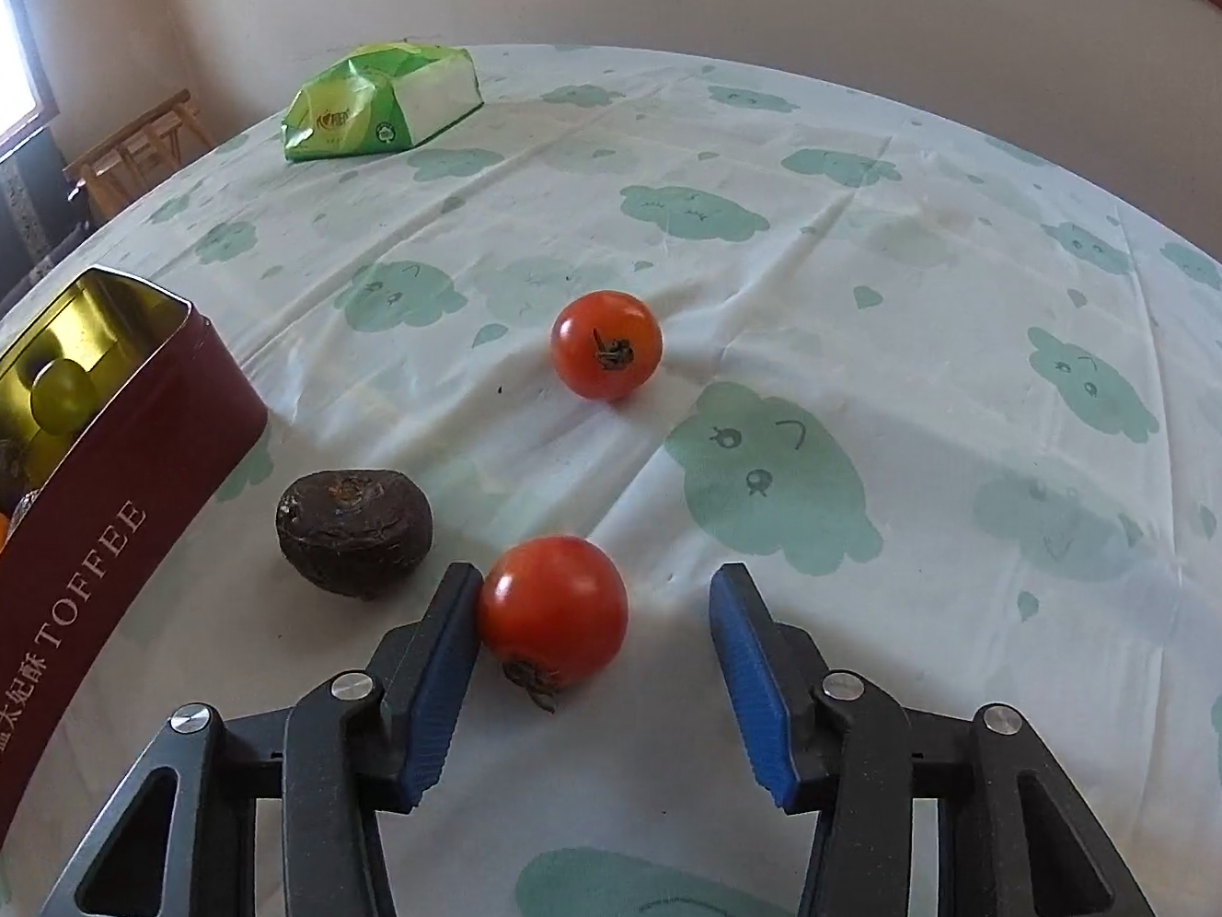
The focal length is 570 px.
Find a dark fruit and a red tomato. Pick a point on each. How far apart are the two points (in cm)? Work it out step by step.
Dark fruit: at (353, 531), depth ≈ 11.8 cm
Red tomato: at (604, 336), depth ≈ 15.3 cm
Gap in the image plane ≈ 7.5 cm
Depth gap = 15.3 - 11.8 = 3.5 cm
Straight-line distance = √(gap in the image plane² + depth gap²) = √(7.5² + 3.5²) = 8.3 cm
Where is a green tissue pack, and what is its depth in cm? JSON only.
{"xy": [385, 99], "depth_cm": 30.5}
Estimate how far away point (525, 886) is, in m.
0.088
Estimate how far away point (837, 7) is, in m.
0.460
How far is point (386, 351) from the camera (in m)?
0.196
